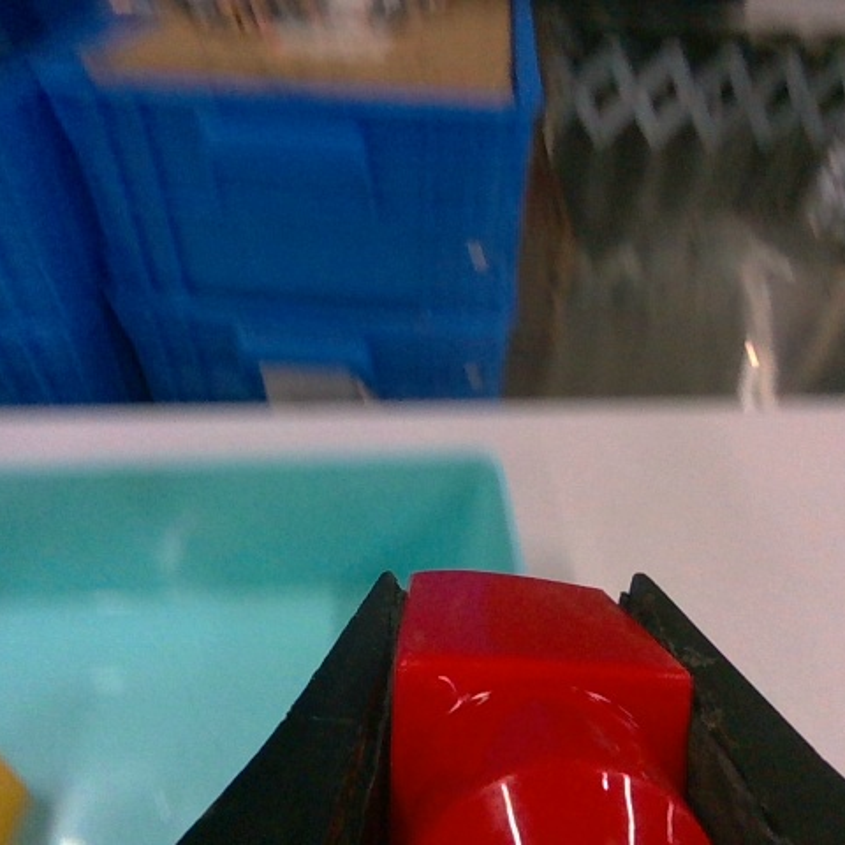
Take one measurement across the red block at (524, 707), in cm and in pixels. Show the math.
Real span ≈ 3.1 cm
Edges: (393, 707), (690, 707)
Apparent span = 690 - 393 = 297 px
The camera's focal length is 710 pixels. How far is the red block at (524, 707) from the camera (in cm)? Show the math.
Distance = focal length × real span / apparent span = 710 × 3.1 / 297 = 7.4 cm
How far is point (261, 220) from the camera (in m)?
0.492
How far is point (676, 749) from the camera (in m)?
0.072
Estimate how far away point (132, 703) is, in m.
0.347
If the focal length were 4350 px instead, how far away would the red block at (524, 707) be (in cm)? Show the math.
Distance = focal length × real span / apparent span = 4350 × 3.1 / 297 = 45.4 cm
